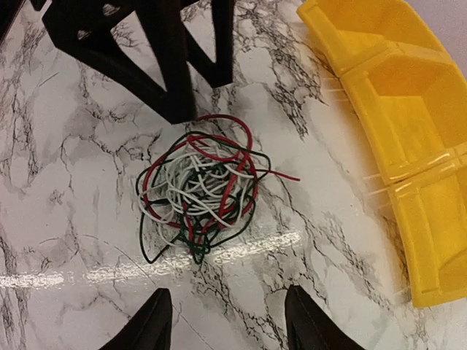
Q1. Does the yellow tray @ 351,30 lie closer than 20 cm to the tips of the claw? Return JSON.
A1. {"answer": false}

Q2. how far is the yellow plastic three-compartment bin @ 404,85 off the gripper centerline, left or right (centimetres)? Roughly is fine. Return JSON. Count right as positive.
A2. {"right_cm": 22}

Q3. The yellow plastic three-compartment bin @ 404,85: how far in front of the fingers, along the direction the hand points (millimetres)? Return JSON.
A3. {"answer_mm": 205}

